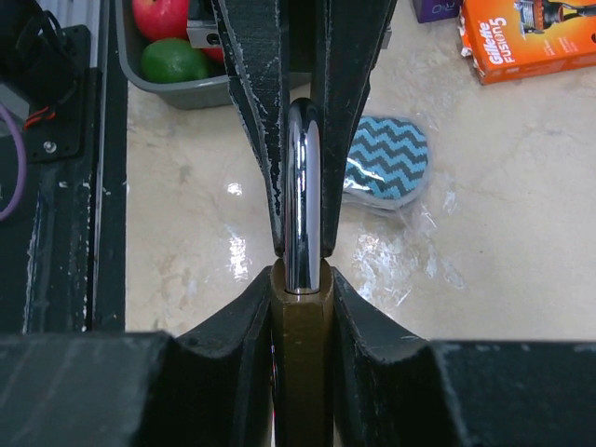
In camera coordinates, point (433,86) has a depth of forty-one centimetres.
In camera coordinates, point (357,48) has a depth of ten centimetres.
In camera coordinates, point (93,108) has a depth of forty-five centimetres.
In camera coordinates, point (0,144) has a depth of forty-four centimetres.
